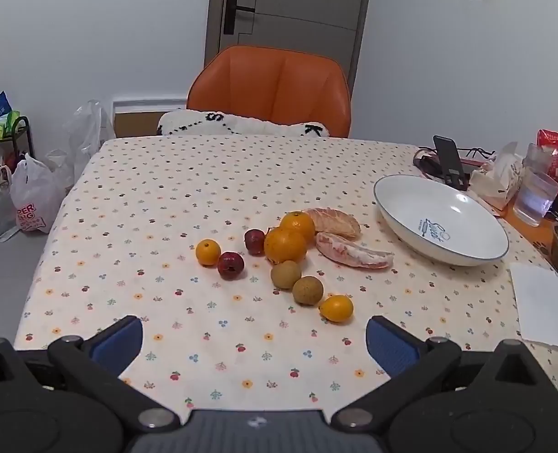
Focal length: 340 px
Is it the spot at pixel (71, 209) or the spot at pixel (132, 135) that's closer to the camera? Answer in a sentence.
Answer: That would be the spot at pixel (71, 209).
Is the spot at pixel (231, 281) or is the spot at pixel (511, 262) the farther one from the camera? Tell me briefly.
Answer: Probably the spot at pixel (511, 262).
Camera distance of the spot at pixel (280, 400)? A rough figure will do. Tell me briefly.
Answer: Maybe 22 centimeters.
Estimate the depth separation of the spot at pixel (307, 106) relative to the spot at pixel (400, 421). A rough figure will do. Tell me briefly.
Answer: Just about 89 centimeters.
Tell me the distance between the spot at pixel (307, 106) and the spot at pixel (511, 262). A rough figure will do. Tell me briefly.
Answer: Just about 72 centimeters.
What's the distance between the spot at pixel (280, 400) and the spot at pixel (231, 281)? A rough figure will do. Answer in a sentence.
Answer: It comes to 13 centimeters.
